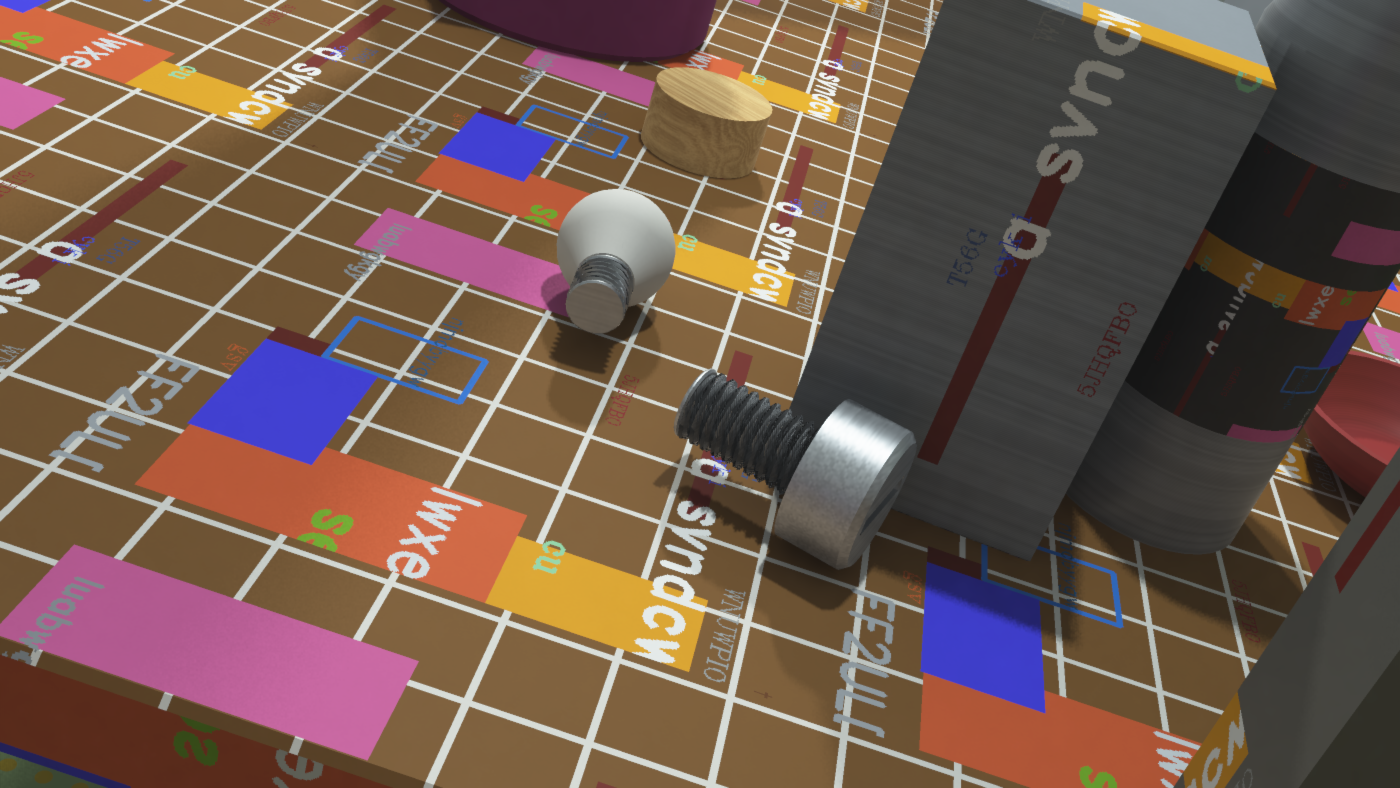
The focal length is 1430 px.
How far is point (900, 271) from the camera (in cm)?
34.8
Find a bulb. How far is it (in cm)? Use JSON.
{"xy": [613, 256], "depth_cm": 40.1}
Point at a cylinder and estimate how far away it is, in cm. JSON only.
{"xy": [705, 122], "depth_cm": 51.7}
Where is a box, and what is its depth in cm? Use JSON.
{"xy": [1031, 240], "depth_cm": 33.6}
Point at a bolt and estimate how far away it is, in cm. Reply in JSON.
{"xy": [815, 465], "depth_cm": 33.3}
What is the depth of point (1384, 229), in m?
0.349
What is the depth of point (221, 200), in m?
0.417
